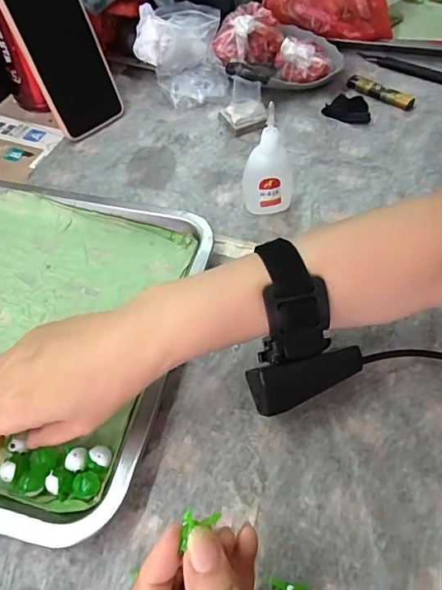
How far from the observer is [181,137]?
1.607 feet

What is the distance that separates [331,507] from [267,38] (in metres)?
0.498

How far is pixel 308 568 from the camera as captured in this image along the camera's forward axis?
0.263 meters

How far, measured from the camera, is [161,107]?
522 millimetres

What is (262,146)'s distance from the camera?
379 millimetres

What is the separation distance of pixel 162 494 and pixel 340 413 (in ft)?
0.418

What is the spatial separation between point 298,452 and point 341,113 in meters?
0.370

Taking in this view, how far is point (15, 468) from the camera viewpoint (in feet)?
0.937

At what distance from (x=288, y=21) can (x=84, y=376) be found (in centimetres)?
52.2

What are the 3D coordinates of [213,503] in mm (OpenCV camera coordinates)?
(-4, 126, 284)

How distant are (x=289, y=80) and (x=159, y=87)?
0.152 metres

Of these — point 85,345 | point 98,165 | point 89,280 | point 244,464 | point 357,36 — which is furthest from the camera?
point 357,36

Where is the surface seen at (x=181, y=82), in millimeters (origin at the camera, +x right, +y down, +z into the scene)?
(-45, -244, 524)

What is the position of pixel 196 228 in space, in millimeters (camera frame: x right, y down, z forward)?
(-21, -57, 390)

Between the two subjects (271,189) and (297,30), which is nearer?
(271,189)

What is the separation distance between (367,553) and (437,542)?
42 millimetres

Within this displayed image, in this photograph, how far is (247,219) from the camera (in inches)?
16.56

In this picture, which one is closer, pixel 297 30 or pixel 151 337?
pixel 151 337

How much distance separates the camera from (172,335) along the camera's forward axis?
25.2 centimetres

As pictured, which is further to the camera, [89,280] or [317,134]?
[317,134]

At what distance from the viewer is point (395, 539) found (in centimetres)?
26.9

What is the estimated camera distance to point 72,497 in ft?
0.920

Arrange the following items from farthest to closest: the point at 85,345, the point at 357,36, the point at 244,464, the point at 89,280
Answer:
the point at 357,36, the point at 89,280, the point at 244,464, the point at 85,345
